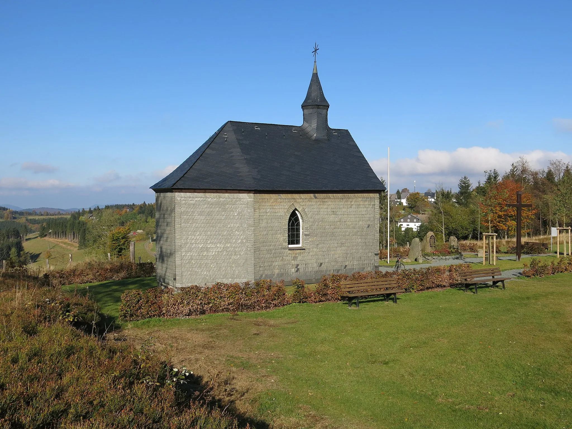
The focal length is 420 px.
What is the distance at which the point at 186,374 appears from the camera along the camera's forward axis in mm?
8148

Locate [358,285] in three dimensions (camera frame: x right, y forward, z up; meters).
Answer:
(2.91, 16.83, -2.82)

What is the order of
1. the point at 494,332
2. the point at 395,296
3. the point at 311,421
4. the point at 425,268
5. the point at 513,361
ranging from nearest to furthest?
the point at 311,421
the point at 513,361
the point at 494,332
the point at 395,296
the point at 425,268

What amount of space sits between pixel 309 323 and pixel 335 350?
284cm

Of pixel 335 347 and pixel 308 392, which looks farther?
pixel 335 347

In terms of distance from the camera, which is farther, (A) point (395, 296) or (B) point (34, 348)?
(A) point (395, 296)

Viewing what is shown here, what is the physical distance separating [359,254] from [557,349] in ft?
42.7

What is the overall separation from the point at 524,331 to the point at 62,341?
1225 centimetres

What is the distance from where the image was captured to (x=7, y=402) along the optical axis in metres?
5.68

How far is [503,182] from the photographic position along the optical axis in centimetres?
5359

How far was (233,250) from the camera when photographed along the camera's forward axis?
20.2m

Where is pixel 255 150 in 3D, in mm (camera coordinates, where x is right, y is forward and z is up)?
(-1641, 22547, 3440)

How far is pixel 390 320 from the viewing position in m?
14.2

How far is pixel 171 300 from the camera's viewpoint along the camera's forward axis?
49.5 ft

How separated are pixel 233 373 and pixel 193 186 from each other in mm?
11472

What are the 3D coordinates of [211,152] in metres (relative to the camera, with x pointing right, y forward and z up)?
(-3.79, 21.45, 3.17)

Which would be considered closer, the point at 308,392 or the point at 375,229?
the point at 308,392

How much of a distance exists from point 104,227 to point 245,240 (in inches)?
1562

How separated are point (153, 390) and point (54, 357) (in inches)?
77.4

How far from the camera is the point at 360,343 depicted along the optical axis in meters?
11.9

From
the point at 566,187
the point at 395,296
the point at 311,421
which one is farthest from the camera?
the point at 566,187

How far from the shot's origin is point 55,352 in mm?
7609

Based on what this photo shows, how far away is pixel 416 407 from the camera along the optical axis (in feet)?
26.4
